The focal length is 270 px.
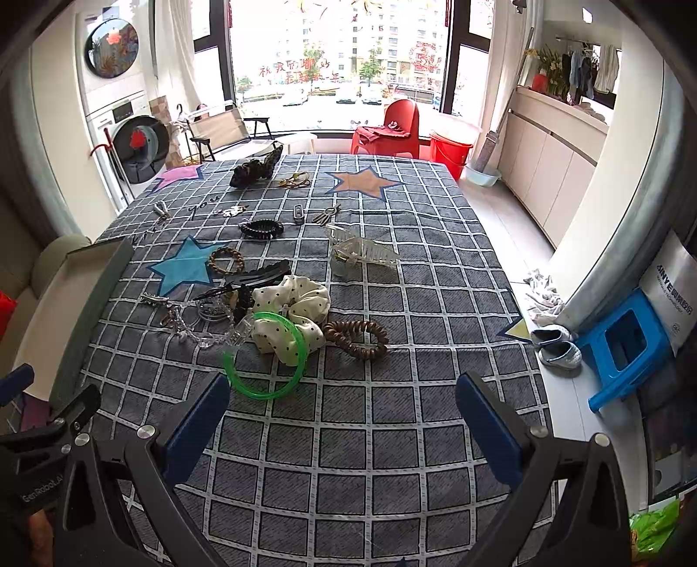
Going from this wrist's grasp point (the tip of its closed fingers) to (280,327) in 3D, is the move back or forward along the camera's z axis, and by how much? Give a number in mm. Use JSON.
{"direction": "forward", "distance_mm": 91}

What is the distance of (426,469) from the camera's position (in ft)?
0.579

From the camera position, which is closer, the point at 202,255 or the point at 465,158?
the point at 202,255

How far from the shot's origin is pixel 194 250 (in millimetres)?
349

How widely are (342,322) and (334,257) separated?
3.46 inches

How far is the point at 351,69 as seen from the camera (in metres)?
1.483

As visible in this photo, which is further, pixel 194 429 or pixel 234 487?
pixel 234 487

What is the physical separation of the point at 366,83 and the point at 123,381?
7.385ft

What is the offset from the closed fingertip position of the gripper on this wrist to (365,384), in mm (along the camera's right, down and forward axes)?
(20, 39, 99)

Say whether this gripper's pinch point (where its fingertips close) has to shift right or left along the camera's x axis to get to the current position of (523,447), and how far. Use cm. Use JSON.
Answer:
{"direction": "right", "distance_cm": 5.2}

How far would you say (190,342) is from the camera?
0.250 meters

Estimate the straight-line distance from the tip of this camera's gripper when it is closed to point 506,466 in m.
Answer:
0.088

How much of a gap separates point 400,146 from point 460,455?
1714mm

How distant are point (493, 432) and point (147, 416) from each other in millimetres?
279

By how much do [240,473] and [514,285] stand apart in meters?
1.341

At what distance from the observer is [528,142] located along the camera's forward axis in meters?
1.233

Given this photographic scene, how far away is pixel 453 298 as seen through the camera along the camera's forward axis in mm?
292

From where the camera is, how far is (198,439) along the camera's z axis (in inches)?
2.90

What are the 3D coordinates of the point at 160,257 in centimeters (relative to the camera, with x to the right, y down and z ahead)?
(-27.9, -6.3, 34.3)

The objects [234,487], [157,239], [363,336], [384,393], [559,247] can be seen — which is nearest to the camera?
[234,487]

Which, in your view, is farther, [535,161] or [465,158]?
[465,158]

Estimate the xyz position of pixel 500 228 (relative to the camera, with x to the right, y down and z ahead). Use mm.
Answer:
(965, -420, 1380)

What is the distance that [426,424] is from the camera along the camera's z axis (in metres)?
0.202

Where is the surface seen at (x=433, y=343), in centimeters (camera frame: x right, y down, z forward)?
(9.2, 4.5, 25.3)

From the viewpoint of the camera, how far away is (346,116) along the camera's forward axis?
1803 mm

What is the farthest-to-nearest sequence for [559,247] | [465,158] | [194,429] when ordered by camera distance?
[465,158] → [559,247] → [194,429]

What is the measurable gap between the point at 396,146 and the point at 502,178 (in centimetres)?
92.5
